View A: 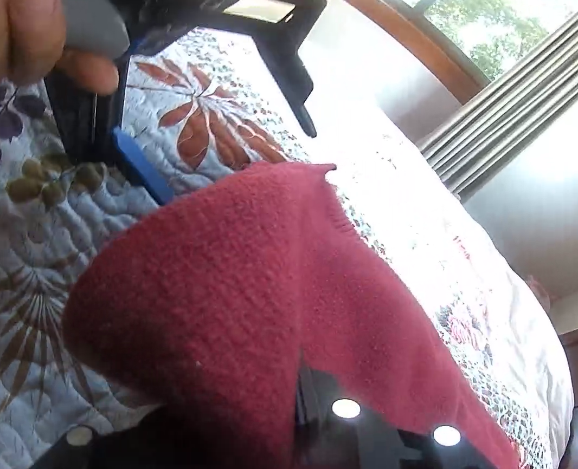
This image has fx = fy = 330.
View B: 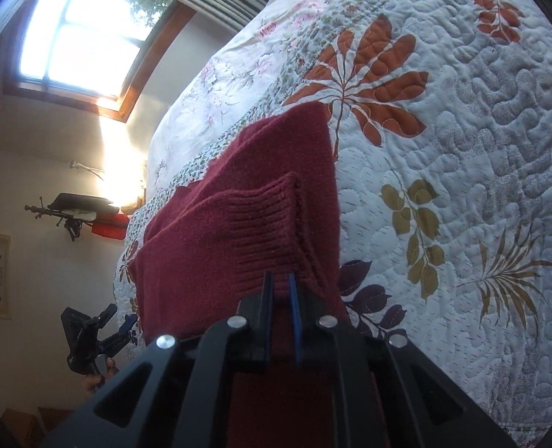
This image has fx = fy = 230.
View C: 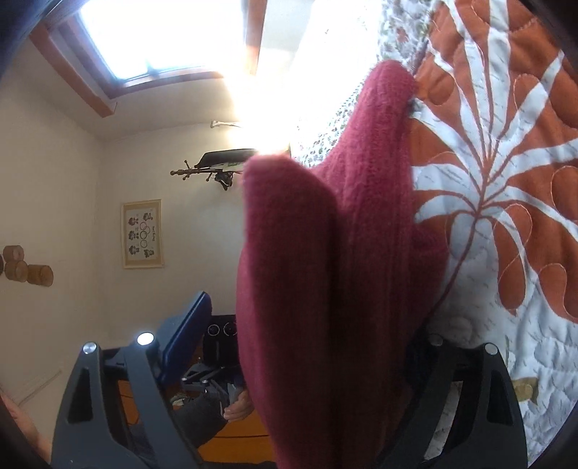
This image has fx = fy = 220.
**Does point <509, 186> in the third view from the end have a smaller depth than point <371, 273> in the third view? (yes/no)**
no

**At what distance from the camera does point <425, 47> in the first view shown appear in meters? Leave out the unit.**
1.44

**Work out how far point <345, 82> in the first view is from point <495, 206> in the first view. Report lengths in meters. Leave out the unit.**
1.06

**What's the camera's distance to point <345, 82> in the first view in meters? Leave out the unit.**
1.14

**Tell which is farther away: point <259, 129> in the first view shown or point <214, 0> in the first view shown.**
point <259, 129> in the first view shown

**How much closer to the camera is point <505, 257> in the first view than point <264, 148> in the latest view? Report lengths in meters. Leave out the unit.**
0.95

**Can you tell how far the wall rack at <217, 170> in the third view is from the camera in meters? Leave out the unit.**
2.30

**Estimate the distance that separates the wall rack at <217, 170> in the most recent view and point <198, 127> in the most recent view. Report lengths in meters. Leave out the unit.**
0.83

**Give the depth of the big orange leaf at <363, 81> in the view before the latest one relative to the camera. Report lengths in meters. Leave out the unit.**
0.16

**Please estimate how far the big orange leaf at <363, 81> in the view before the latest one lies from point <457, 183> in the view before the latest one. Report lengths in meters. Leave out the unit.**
0.12

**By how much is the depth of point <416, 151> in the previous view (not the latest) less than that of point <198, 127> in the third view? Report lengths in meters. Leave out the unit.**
2.35

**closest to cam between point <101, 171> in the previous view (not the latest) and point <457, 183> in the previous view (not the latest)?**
point <457, 183> in the previous view (not the latest)

